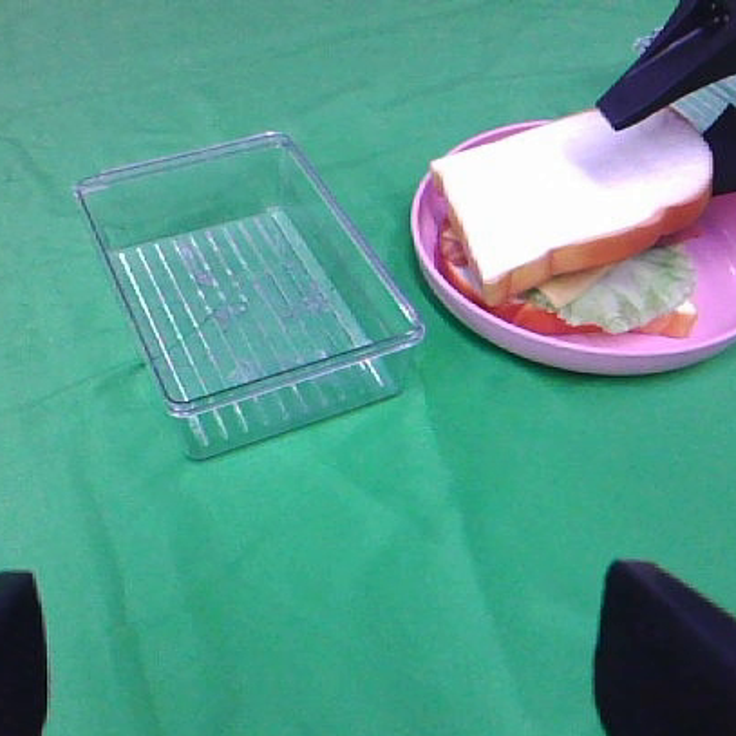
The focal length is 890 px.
(1) Specify the displacement of the fingertips to the white bread slice at x=572, y=194, resolved along the gripper's left-right, up-down and forward-back axes. A rough figure will do. Tell me briefly.
Solution: Travel 14cm to the right, 0cm up and 39cm forward.
